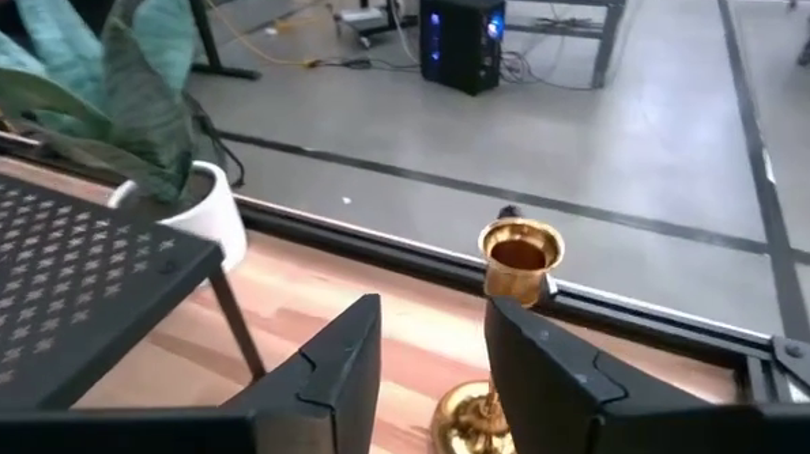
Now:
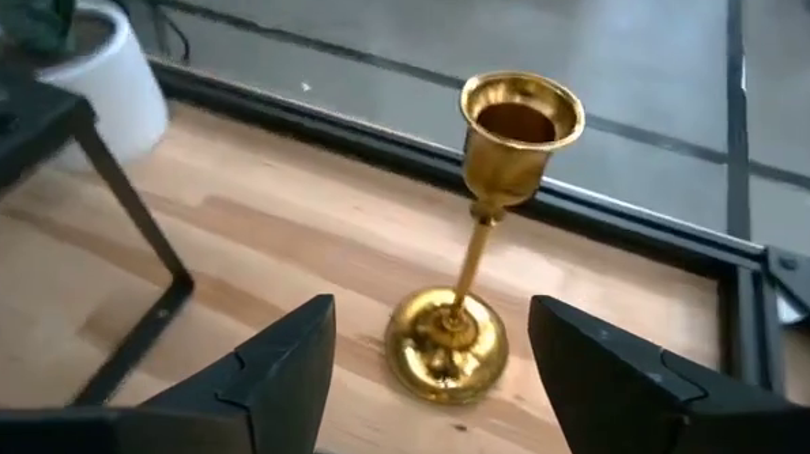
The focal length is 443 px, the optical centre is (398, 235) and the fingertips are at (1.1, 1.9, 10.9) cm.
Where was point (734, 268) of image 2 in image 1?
[744, 357]
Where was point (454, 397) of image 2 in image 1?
out of view
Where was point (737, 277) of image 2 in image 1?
[747, 366]
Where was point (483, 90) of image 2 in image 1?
[493, 233]
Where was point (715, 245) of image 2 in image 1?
[725, 337]
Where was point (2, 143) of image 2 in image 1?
[170, 279]
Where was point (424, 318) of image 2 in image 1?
[464, 409]
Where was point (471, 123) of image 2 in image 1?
[487, 256]
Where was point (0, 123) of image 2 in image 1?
[168, 264]
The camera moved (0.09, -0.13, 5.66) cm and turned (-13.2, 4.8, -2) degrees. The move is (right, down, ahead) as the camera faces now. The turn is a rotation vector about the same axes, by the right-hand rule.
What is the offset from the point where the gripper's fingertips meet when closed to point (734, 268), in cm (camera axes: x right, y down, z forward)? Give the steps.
Match in image 1: (744, 357)
Lens distortion: small
Corrected for the turn = (744, 357) rotated by (13.2, -4.8, 2) degrees = (674, 258)
Parallax in x = 674 - 734 = -60 px
Pixels from centre = 674 - 398 = 276 px
Depth = (focal length * move right - pixels from centre * move ahead) / parallax = (443 * 0.09 - 276 * 5.66) / (-60) = (39.87 - 1562.16) / (-60) = -1522.29 / (-60) = 25.4 cm
Right of the camera ~ 19.5 cm
Down from the camera ~ 1.9 cm
From the fingertips = (right, down, depth) - fingertips = (19.5, 1.9, 25.4) - (1.1, 1.9, 10.9) = (18.4, 0.0, 14.5) cm
Would the fingertips close on that exact spot? no
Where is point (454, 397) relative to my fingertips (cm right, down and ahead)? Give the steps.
Match in image 1: out of view, so can't triangulate
Depth ~ 21.9 cm
Right of the camera = (x - centre x) * depth / focal length = (454 - 398) * 21.9 / 443 = 2.8 cm
Down from the camera = (y - centre y) * depth / focal length = (397 - 235) * 21.9 / 443 = 8.0 cm
From the fingertips = (right, down, depth) - fingertips = (2.8, 8.0, 21.9) - (1.1, 1.9, 10.9) = (1.7, 6.1, 11.0) cm
Would the fingertips close on that exact spot? no
